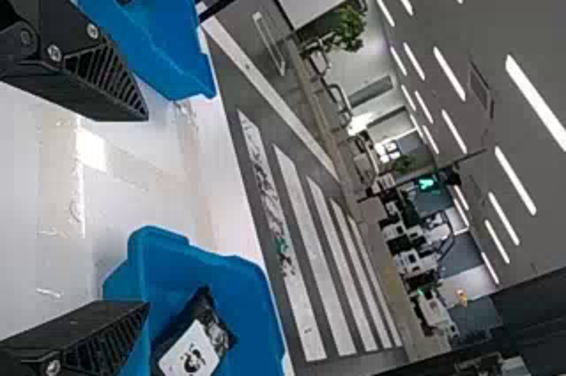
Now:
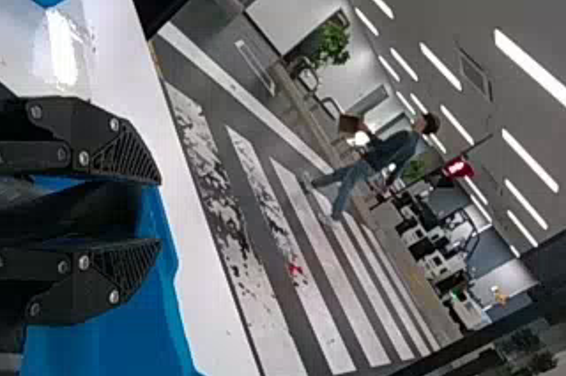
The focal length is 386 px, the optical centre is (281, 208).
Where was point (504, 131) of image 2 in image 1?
[498, 149]
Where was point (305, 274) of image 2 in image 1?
[293, 265]
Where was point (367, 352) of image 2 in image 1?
[337, 341]
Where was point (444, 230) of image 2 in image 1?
[423, 229]
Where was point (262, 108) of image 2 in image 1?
[271, 90]
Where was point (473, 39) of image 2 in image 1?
[485, 58]
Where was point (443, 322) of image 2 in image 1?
[406, 315]
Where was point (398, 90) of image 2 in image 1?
[403, 84]
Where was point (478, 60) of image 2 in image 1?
[486, 78]
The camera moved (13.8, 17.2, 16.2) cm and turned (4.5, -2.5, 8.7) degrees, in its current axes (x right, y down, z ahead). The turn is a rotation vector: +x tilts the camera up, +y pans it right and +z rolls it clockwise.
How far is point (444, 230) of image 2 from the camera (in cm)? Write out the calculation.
Same point in image 1: (423, 229)
Lens distortion: small
Corrected for the turn = (423, 229) rotated by (-4.5, 2.5, -8.7) degrees = (447, 237)
Parallax in y = 237 - 230 = 7 px, too small to triangulate
Depth by eye ≈ 874.5 cm
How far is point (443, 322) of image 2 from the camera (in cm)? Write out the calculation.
Same point in image 1: (406, 315)
Lens distortion: small
Corrected for the turn = (406, 315) rotated by (-4.5, 2.5, -8.7) degrees = (446, 328)
Parallax in y = 328 - 322 = 6 px, too small to triangulate
Depth by eye ≈ 662.7 cm
